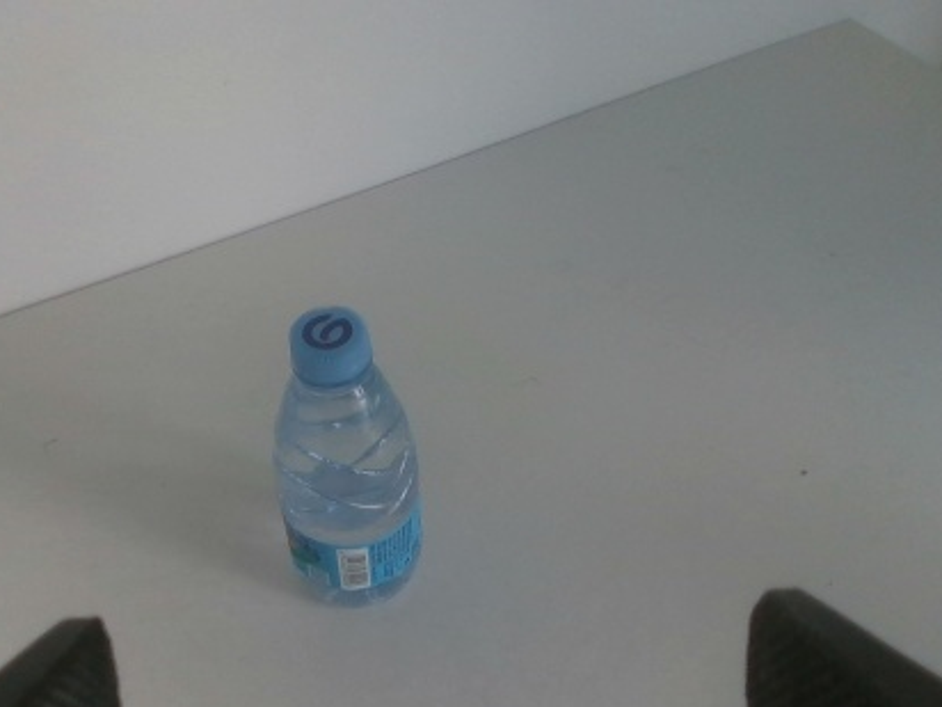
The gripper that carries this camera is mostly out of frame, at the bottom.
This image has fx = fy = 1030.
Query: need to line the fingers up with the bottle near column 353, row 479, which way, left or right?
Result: Left.
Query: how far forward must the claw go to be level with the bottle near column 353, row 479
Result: 292 mm.
